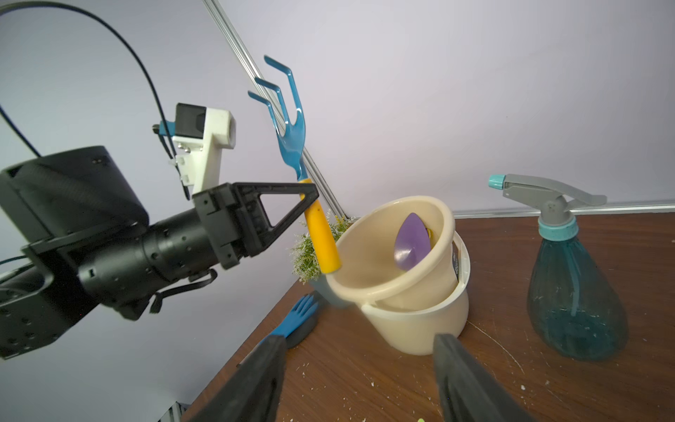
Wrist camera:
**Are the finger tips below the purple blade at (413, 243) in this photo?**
yes

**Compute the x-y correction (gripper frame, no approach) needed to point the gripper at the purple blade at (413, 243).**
right: 4.3 inches; down: 5.5 inches

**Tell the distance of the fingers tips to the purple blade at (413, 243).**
13.1 inches

